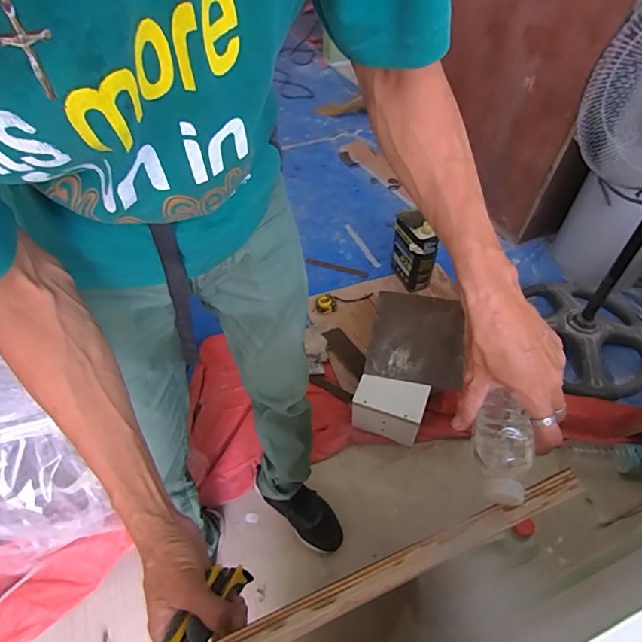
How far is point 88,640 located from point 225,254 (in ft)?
3.13

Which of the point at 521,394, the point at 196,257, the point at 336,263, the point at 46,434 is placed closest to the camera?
the point at 521,394

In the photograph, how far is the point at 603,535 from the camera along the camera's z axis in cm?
101.6

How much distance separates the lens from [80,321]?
1.265 ft

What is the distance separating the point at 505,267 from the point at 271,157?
296 mm

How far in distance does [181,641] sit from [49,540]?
651mm

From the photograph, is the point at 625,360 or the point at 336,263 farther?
the point at 336,263

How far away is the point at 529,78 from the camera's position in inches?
57.31

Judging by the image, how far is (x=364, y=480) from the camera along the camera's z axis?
3.645 feet

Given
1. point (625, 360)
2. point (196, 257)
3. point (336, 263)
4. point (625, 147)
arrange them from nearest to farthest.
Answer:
point (196, 257)
point (625, 147)
point (625, 360)
point (336, 263)

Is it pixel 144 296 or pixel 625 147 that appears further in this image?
pixel 625 147

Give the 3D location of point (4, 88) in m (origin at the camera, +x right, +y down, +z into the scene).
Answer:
(-0.152, -0.111, 0.209)

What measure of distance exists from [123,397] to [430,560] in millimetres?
309

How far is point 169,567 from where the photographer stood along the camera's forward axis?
0.34 m

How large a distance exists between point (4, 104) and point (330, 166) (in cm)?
212.4

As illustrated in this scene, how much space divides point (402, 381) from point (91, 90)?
977 millimetres

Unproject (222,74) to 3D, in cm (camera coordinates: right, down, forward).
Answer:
(-6.1, -15.0, 26.8)

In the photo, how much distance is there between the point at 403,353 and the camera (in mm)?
1166

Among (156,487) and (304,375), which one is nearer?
(156,487)

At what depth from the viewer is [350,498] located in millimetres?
1075

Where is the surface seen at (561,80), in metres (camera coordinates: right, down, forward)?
(0.745, -0.742, 1.368)

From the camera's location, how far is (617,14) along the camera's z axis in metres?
1.17

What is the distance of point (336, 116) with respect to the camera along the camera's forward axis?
2514 mm
